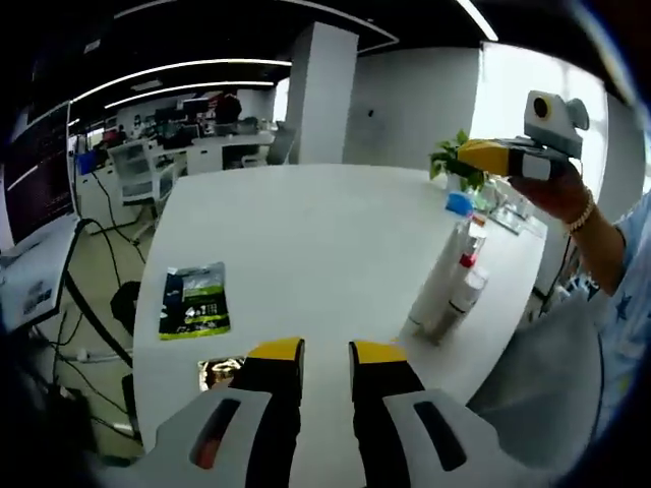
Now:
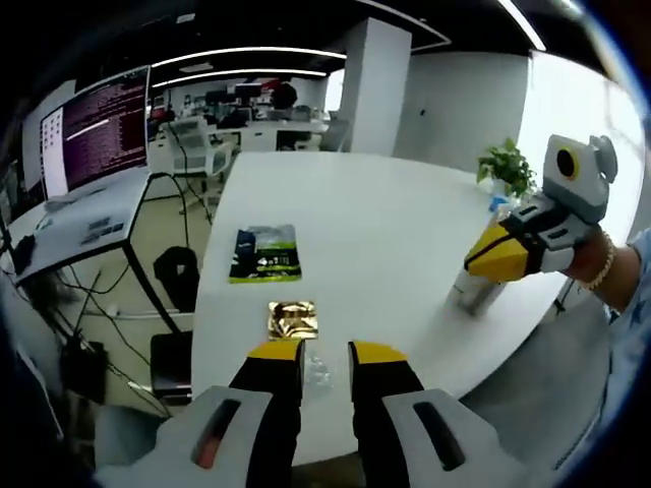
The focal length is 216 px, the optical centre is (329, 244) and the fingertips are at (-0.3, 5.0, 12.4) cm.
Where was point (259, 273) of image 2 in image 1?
[187, 327]
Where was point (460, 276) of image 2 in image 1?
[417, 303]
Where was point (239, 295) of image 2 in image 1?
[170, 354]
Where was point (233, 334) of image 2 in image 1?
[169, 398]
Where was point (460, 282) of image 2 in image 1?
[416, 310]
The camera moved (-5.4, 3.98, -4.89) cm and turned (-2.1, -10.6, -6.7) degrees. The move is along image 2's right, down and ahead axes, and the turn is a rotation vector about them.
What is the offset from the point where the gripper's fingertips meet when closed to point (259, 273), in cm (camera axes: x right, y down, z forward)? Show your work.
Same point in image 1: (187, 327)
Lens distortion: too large to triangulate
Depth ≈ 32.9 cm
Right of the camera ≈ -11.1 cm
Down from the camera ≈ 4.7 cm
From the fingertips = (right, down, depth) - fingertips = (-11.1, 4.7, 32.9) - (-0.3, 5.0, 12.4) = (-10.8, -0.3, 20.5) cm
Is that point where the fingertips would close? no
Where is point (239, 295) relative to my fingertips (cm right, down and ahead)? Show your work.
Same point in image 1: (170, 354)
Lens distortion: too large to triangulate
Depth ≈ 29.0 cm
Right of the camera ≈ -13.1 cm
Down from the camera ≈ 7.5 cm
From the fingertips = (right, down, depth) - fingertips = (-13.1, 7.5, 29.0) - (-0.3, 5.0, 12.4) = (-12.8, 2.5, 16.6) cm
Is that point where the fingertips would close? no
